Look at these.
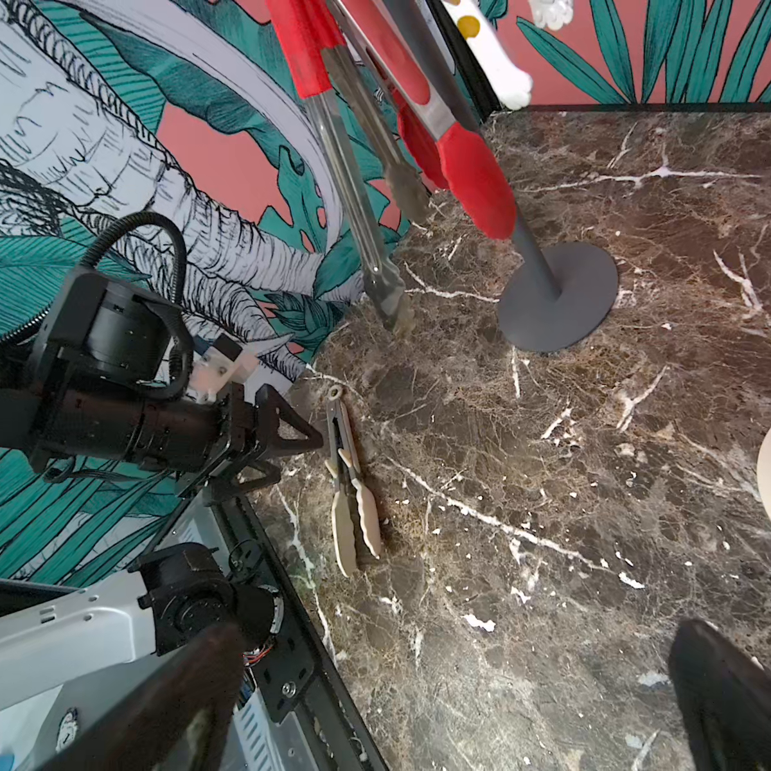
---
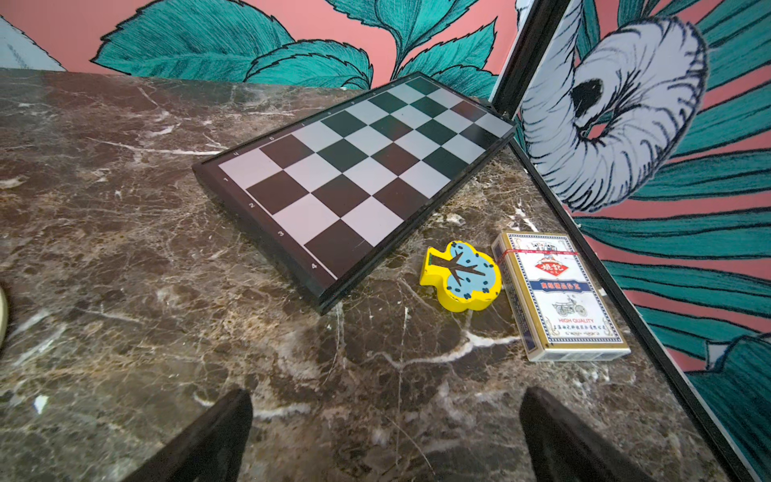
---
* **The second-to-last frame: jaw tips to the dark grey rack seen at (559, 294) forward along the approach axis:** 42 centimeters
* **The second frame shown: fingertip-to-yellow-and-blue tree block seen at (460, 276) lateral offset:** 5 centimeters to the right
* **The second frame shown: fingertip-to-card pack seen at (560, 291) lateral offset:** 12 centimeters to the right
